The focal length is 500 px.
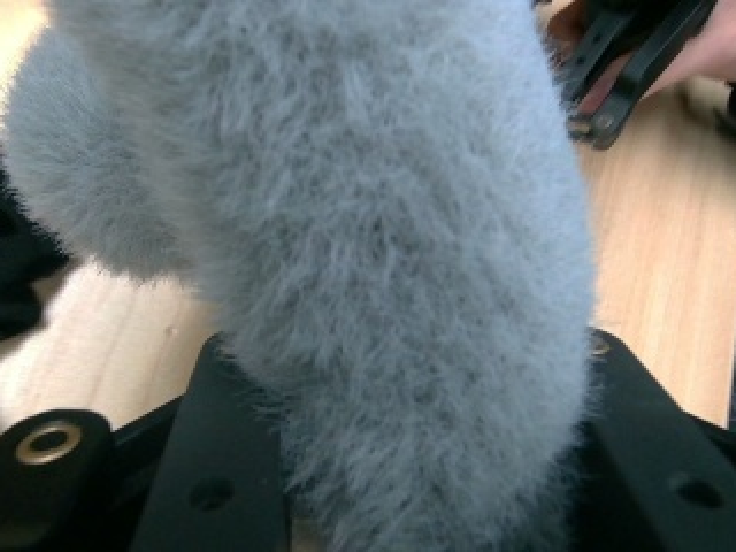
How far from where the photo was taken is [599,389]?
0.232ft

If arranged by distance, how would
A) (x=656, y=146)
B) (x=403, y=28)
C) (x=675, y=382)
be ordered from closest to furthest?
(x=403, y=28), (x=675, y=382), (x=656, y=146)

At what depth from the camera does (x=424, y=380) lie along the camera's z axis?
6.0 centimetres

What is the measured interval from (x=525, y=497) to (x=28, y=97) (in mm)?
89

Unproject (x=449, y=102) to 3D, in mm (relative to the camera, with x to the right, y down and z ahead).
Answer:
(9, -19, 56)

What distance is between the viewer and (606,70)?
202 mm

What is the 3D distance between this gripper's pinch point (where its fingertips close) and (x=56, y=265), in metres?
0.123

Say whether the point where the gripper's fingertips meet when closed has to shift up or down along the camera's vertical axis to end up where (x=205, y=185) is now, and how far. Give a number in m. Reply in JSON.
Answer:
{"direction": "up", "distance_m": 0.017}

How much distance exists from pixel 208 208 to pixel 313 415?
2.9 cm

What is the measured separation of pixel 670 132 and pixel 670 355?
144 mm

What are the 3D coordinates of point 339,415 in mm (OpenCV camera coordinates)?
(-4, 17, 62)

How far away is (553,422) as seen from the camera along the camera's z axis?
0.205ft

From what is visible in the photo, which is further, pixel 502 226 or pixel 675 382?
pixel 675 382

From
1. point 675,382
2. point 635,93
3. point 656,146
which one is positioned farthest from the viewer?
point 656,146

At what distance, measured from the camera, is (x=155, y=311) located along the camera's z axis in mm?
176

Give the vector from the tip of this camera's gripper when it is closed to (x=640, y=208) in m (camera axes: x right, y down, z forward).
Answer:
(0.140, -0.043, 0.158)

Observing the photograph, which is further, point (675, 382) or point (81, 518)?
point (675, 382)

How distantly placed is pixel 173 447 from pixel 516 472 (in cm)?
4.2

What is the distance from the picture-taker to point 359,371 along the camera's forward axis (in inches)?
2.37

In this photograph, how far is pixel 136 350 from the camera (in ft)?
0.556

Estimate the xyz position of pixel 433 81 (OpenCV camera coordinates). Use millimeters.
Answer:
(7, -22, 55)

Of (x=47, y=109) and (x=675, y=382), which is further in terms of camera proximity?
(x=675, y=382)

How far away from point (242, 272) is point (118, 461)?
3.3 centimetres

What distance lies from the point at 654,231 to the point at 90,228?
275 millimetres

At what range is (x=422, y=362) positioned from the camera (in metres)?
0.059

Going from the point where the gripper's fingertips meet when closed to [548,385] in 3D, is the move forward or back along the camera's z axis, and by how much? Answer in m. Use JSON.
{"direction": "back", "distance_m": 0.051}

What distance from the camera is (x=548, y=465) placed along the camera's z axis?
0.207ft
